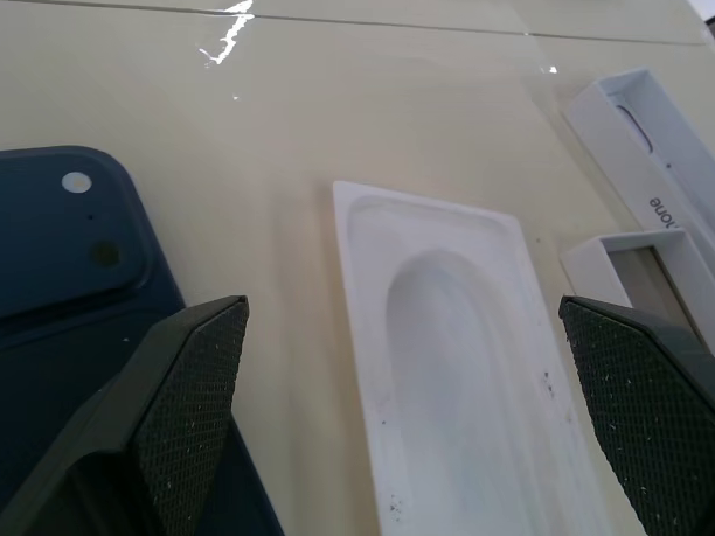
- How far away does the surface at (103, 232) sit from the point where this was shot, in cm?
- 12 cm from the camera.
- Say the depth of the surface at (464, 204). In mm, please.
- Approximately 199 mm.
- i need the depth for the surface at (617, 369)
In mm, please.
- 81 mm, roughly.
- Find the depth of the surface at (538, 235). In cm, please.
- 22 cm from the camera.
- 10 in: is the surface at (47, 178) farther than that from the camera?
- nope
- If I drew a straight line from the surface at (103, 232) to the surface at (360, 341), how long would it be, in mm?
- Approximately 78 mm.
